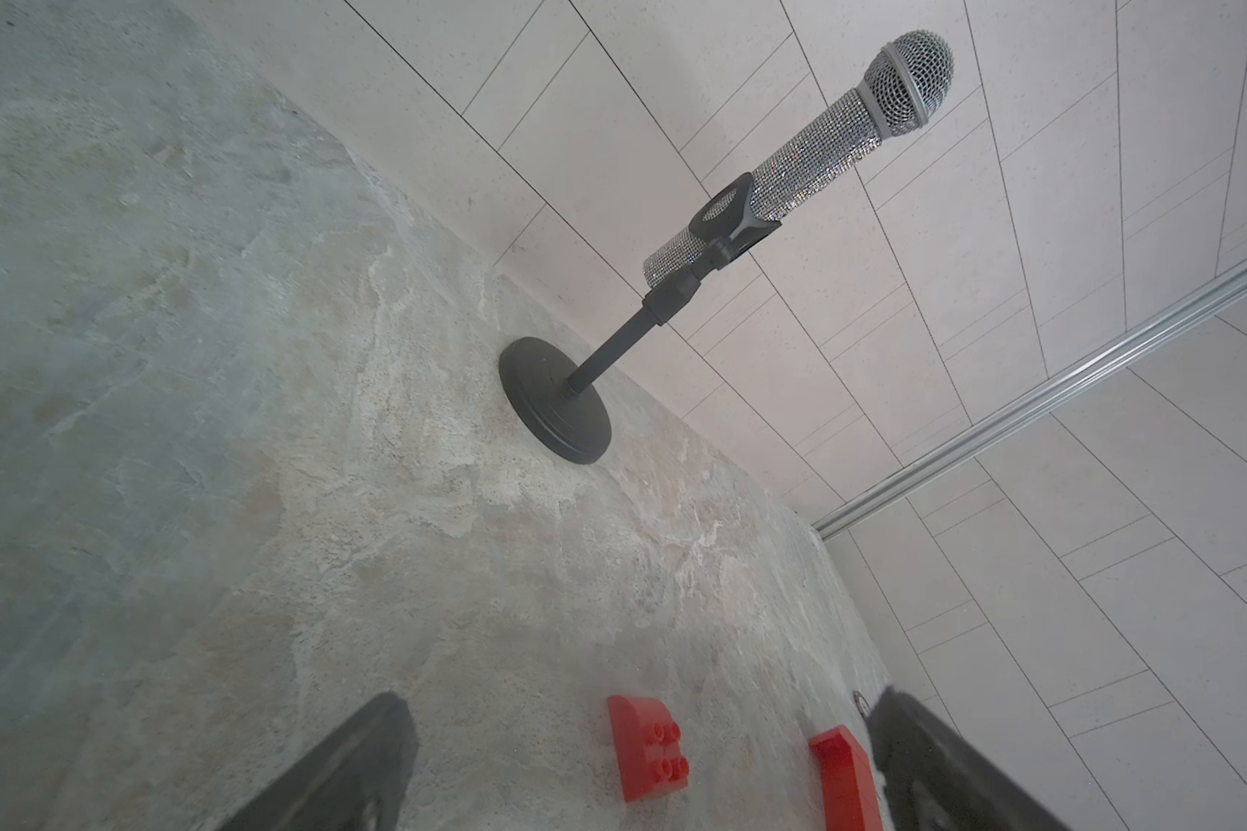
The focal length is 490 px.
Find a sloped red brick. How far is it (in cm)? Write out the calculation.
Pixel: (645, 747)
Edges: (616, 750), (681, 738)
Apparent size = sqrt((681 - 616)^2 + (750 - 738)^2) = 66 px
True size: about 3.5 cm
Distance from the camera = focal length * true size / apparent size = 490 * 3.5 / 66 = 26.0 cm
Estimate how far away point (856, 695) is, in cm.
55.7
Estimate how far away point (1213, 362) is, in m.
0.698
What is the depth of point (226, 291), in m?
0.219
